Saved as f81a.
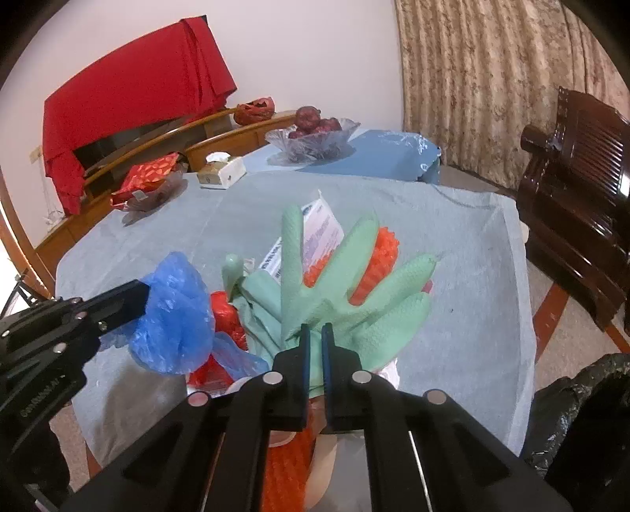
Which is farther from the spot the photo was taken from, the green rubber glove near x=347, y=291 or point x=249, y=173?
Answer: I'd go with point x=249, y=173.
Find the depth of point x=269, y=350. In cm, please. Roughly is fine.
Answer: The camera is 16 centimeters from point x=269, y=350.
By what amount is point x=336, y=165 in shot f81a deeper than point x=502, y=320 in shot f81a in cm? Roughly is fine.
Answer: Depth difference is 39 centimeters.
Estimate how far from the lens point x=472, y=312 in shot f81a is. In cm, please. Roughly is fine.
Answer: 20 centimeters or so.
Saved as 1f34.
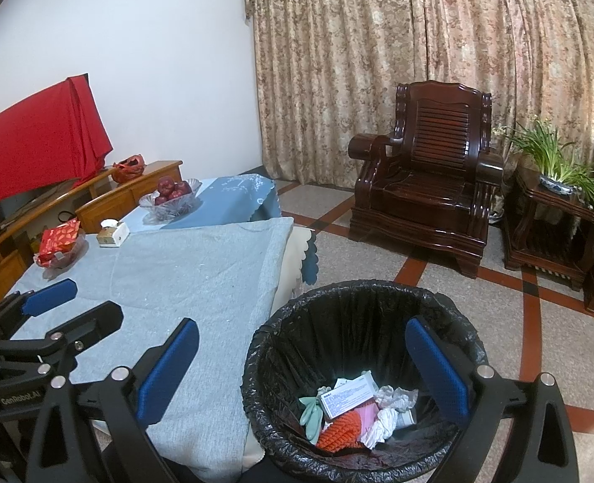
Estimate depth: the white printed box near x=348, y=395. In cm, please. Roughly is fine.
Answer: That's 43 centimeters.
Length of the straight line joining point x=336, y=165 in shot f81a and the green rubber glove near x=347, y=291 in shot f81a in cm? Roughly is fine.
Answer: Approximately 51 centimeters.
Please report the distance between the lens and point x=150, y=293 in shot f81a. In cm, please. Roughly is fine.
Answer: Roughly 11 centimeters from the viewpoint.
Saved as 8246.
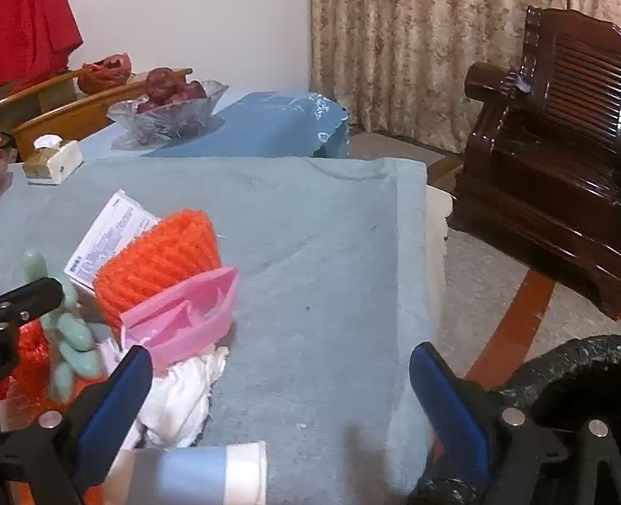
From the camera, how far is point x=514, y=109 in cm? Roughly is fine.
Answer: About 105 centimeters from the camera.
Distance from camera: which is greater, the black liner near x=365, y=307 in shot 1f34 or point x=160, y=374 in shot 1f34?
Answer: Probably the black liner near x=365, y=307 in shot 1f34.
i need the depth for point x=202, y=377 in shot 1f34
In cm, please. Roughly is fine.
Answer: The depth is 33 centimeters.
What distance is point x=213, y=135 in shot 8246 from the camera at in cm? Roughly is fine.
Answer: Its depth is about 64 centimeters.
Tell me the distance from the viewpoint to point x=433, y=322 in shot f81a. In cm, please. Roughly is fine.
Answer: It's 20 centimeters away.
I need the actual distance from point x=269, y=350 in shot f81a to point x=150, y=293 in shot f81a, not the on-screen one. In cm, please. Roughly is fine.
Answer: Somewhere around 9 centimeters.
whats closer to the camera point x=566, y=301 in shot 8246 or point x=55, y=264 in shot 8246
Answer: Closer: point x=55, y=264 in shot 8246
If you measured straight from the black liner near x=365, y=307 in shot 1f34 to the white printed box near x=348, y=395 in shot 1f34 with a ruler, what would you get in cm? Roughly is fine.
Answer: Somewhere around 18 centimeters.
